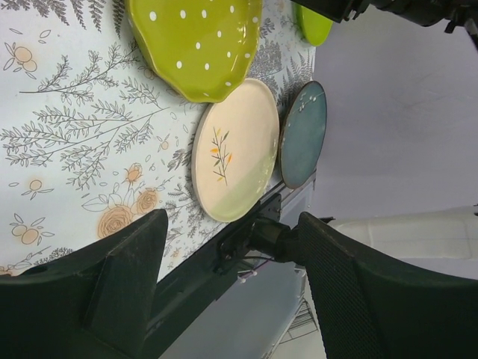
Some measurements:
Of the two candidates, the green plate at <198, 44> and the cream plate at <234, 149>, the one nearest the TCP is the green plate.
